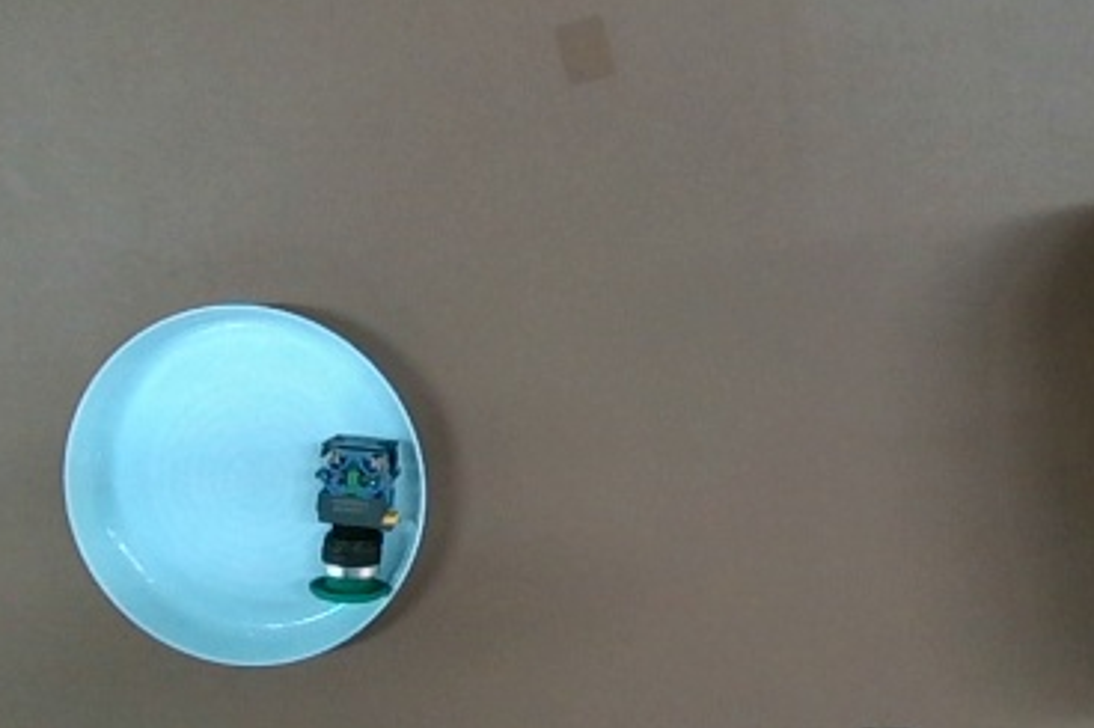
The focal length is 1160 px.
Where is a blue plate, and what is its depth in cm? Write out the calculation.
Pixel: (203, 426)
Edges: (66, 485), (426, 485)
Span in the image = 426 - 66 = 360 px
Real span ≈ 18.2 cm
Distance = focal length * real span / span in the image = 1160 * 18.2 / 360 = 58.6 cm
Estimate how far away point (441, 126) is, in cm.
56.7
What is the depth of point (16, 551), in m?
0.60
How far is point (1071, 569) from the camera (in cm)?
56.7
